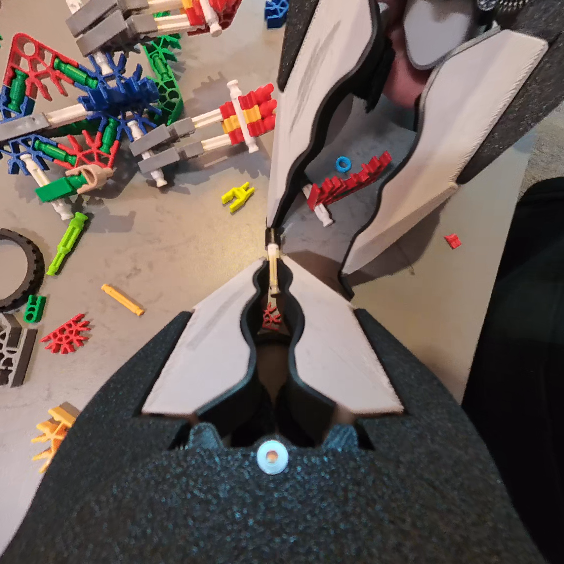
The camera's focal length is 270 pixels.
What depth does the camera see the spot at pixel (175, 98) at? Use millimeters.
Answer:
Estimated at 169 millimeters.
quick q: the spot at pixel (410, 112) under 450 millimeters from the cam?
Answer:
yep
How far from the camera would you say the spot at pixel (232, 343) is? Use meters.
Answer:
I'd estimate 0.081 meters.
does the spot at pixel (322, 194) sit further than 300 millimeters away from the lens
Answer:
nope
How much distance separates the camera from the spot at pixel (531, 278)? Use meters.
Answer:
It's 0.160 meters away.
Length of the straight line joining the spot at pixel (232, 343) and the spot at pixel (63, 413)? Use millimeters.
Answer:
The distance is about 112 millimeters.
